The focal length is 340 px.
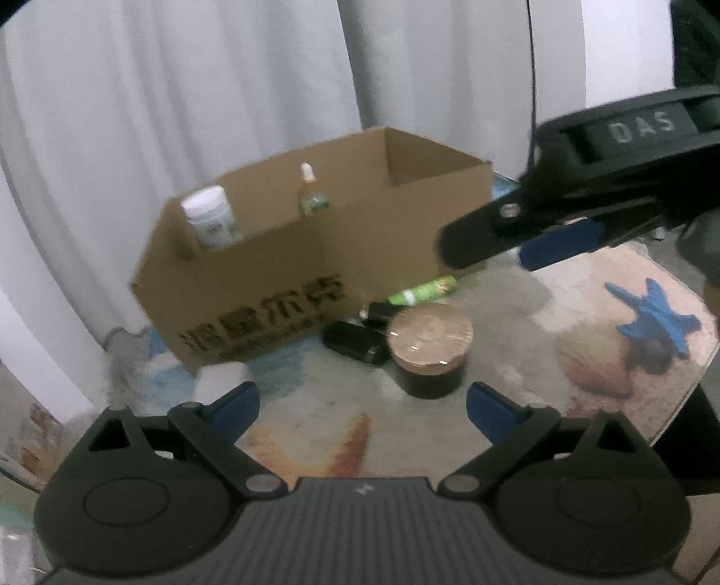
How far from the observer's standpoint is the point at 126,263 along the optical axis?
94.6 cm

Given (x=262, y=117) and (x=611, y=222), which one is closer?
(x=611, y=222)

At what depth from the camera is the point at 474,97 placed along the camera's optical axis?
1049 millimetres

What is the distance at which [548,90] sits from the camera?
1.014m

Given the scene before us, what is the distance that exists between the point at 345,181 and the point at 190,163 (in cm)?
75.8

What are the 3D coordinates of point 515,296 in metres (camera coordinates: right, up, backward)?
(0.140, 0.009, -0.282)

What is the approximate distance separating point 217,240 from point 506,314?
0.300 meters

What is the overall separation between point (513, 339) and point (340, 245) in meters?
0.154

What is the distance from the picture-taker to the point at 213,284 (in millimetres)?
213

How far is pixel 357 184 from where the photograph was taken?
1.415 feet

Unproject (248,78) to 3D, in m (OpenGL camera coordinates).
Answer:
(-0.346, 0.698, -0.799)

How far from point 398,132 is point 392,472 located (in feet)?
1.206

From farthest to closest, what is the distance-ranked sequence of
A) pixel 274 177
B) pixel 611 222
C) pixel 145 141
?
1. pixel 145 141
2. pixel 274 177
3. pixel 611 222

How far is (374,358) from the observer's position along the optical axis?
24.4cm

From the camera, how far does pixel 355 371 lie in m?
0.254

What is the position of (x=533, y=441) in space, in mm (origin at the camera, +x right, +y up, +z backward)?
(43, -34, -70)

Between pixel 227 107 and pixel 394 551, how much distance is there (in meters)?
1.106

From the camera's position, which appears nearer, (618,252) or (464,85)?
(618,252)

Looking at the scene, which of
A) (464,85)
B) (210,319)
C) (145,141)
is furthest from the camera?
(464,85)

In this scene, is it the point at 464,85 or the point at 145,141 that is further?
the point at 464,85

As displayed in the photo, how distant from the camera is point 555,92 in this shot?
99.3cm

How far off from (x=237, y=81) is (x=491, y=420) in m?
1.086

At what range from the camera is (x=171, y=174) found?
0.881 m
